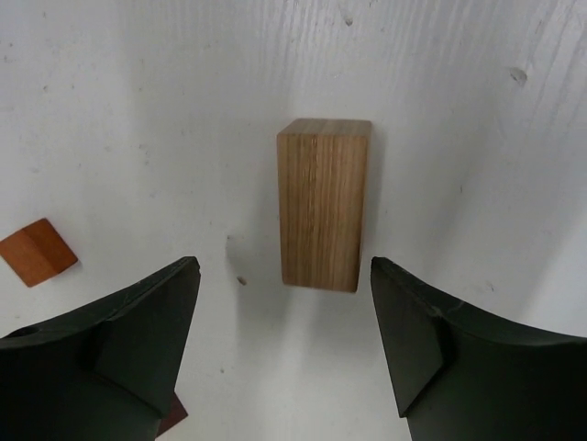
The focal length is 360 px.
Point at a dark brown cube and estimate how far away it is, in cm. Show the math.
Location: (35, 252)
Edges: (14, 270), (59, 235)
Size in the image = sqrt((59 - 14)^2 + (270 - 235)^2) = 57 px
Actual size ≈ 3.1 cm
Depth = focal length * actual size / size in the image = 360 * 3.1 / 57 = 19.6 cm
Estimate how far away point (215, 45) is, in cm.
13.5
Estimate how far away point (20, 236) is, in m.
0.187
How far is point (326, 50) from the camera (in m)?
0.127
